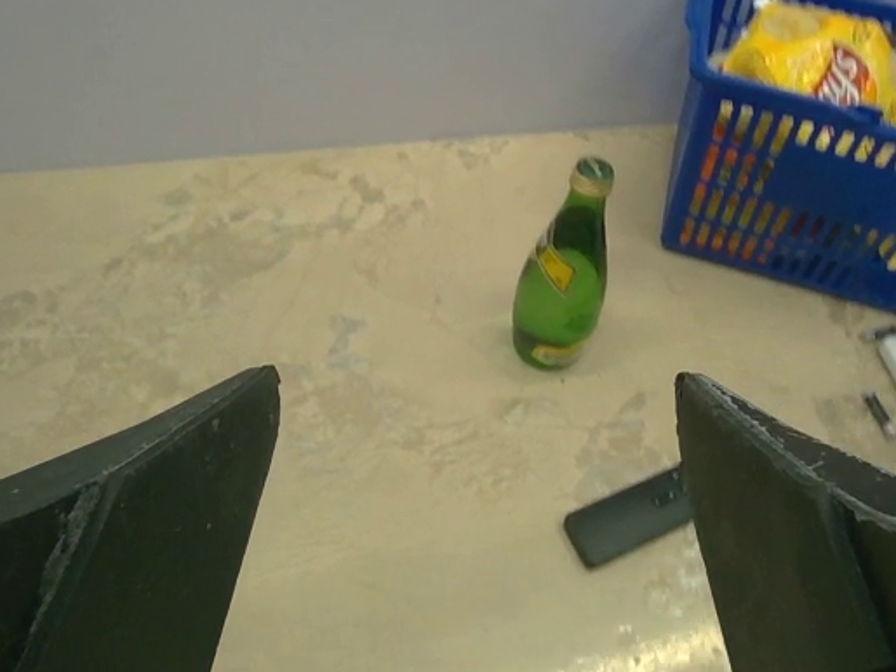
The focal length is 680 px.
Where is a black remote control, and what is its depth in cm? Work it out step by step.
Location: (608, 528)
Opposite edges: (618, 491), (642, 543)
Size in pixels = sqrt((642 - 618)^2 + (543 - 491)^2) = 57 px
True size: about 3.7 cm
Distance = focal length * true size / size in pixels = 680 * 3.7 / 57 = 44.1 cm
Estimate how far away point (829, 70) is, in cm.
57.5
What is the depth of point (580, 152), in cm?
78.1
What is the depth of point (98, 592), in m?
0.083
